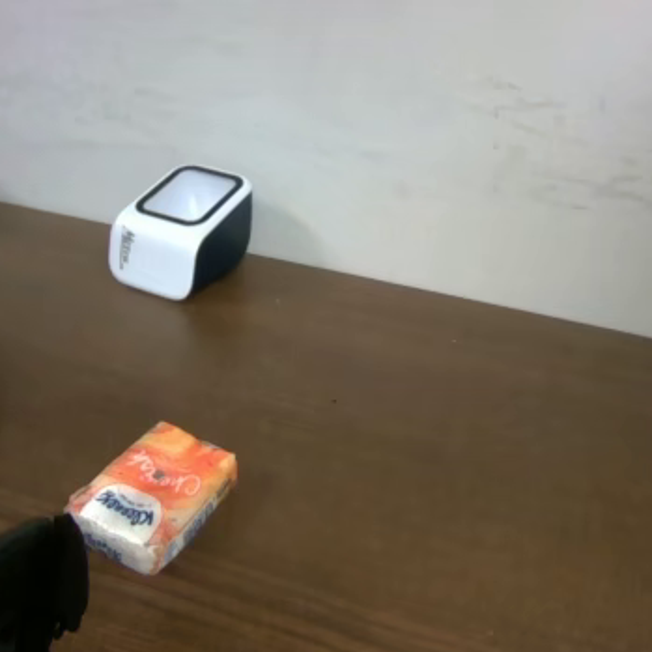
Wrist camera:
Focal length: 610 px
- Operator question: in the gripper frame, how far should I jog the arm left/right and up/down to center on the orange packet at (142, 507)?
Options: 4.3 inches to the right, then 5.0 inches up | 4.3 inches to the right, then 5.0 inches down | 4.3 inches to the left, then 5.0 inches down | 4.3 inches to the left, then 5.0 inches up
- 4.3 inches to the left, then 5.0 inches down
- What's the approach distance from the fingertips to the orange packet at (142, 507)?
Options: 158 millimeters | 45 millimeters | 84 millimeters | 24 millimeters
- 158 millimeters
